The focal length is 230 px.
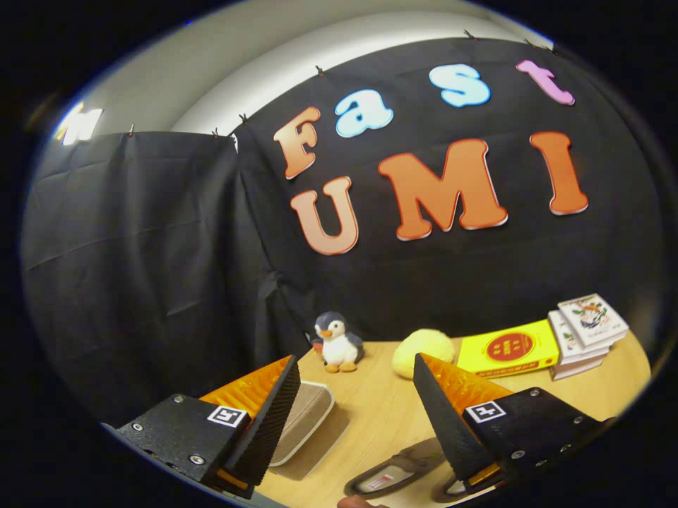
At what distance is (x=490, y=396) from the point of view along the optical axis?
0.072 m

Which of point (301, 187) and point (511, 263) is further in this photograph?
point (301, 187)

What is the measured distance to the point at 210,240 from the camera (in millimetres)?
942

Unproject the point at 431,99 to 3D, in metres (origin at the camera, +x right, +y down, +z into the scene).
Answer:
(0.289, -0.594, 0.557)

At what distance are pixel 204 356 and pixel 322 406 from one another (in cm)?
71.2

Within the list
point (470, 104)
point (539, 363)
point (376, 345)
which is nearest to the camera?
point (539, 363)

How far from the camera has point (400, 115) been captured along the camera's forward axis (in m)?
0.633

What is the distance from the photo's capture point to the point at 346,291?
0.959 metres

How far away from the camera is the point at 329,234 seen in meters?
0.926

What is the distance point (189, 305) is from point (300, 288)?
540 millimetres

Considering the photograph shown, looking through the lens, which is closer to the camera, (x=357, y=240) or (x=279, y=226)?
(x=357, y=240)

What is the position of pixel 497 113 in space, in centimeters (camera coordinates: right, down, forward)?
(47.4, -51.7, 45.9)

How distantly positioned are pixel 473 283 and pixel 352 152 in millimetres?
672

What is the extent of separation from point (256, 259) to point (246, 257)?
0.051 meters

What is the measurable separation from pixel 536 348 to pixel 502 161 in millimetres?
602

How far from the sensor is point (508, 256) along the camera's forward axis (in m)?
0.571

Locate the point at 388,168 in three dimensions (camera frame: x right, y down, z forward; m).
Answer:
(0.158, -0.328, 0.716)

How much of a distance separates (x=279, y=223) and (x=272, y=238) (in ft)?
0.300

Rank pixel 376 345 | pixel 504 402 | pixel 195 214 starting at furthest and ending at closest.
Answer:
pixel 195 214, pixel 376 345, pixel 504 402

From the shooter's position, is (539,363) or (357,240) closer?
(539,363)

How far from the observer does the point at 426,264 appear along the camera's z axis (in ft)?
2.404

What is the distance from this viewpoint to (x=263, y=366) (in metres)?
0.992

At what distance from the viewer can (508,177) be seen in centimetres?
51.5
